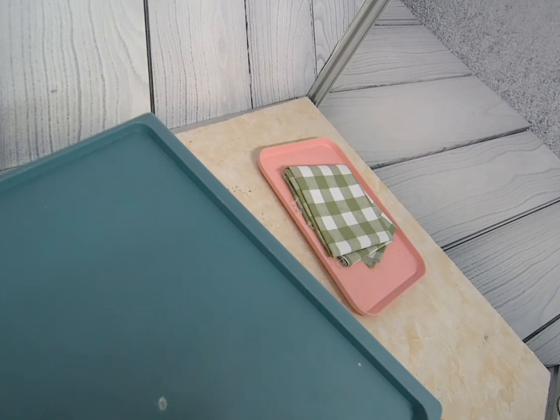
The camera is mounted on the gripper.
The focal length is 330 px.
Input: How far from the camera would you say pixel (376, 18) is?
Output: 27.9 inches.
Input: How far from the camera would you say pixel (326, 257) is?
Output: 20.4 inches.
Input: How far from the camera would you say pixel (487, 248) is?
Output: 28.7 inches.
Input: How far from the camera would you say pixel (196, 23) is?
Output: 17.5 inches.
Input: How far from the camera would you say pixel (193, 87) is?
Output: 20.0 inches.
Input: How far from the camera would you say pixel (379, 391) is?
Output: 6.1 inches.
